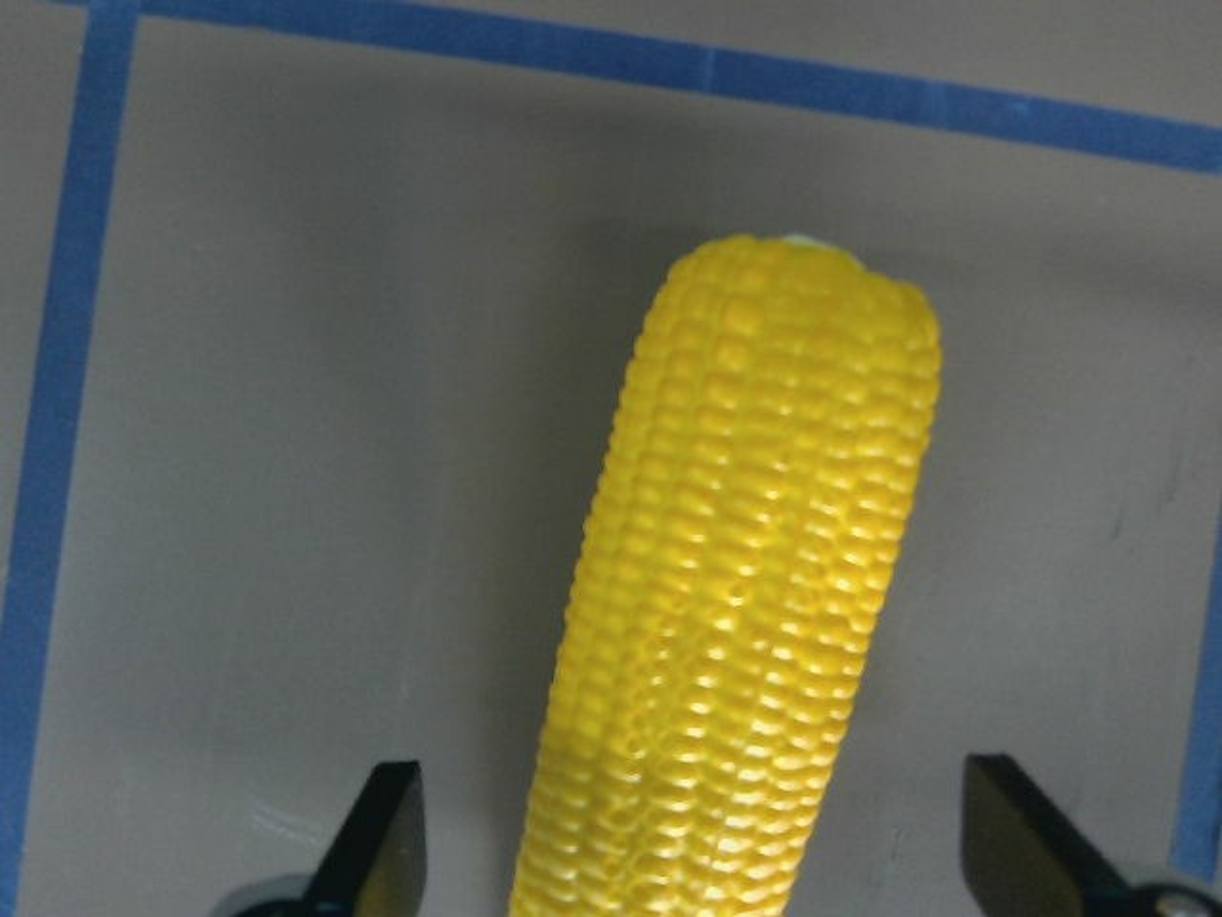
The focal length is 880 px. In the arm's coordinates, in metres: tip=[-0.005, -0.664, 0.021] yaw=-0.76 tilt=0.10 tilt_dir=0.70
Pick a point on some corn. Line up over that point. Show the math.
Corn: at (745, 526)
Going straight down, the gripper lands at: (684, 778)
Gap right in the picture ≈ 0.008 m
Gap up in the picture ≈ 0.049 m
Picture right, in the arm's axes = (cos(yaw), sin(yaw)) = (cos(-0.76), sin(-0.76)) = (0.725, -0.689)
Picture up, in the arm's axes = (-sin(yaw), cos(yaw)) = (0.689, 0.725)
Move = gap right * picture right + gap up * picture up = 0.008 * (0.725, -0.689) + 0.049 * (0.689, 0.725) = (0.040, 0.030) m
Goal = tip + move = (-0.005, -0.664) + (0.040, 0.030) = (0.035, -0.634) m
Distance to move = sqrt(0.040^2 + 0.030^2) = 0.050 m
Lined up before moving (within 0.02 m)? 0.050 >= 0.02, so no
